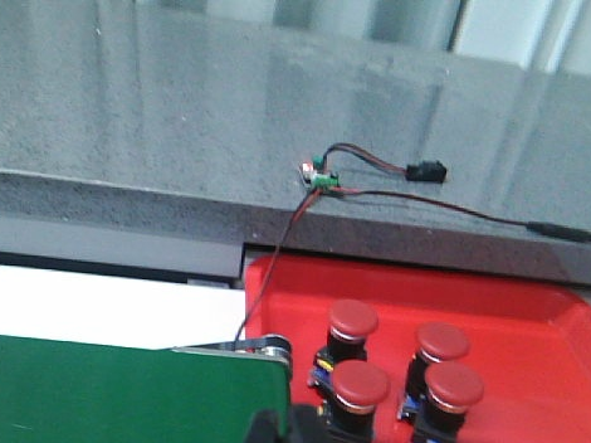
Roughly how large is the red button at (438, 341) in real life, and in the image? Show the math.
Actual span ~ 3.5 cm
Edge pixels: (418, 341), (468, 341)
Apparent span = 468 - 418 = 50 px
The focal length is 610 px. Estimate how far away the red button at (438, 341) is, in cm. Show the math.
Distance = focal length * actual span / apparent span = 610 * 3.5 / 50 = 42.7 cm
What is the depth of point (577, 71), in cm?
106.2
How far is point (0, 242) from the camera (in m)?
0.576
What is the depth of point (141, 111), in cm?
65.0
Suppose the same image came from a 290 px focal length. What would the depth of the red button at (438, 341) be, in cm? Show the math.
Distance = focal length * actual span / apparent span = 290 * 3.5 / 50 = 20.3 cm
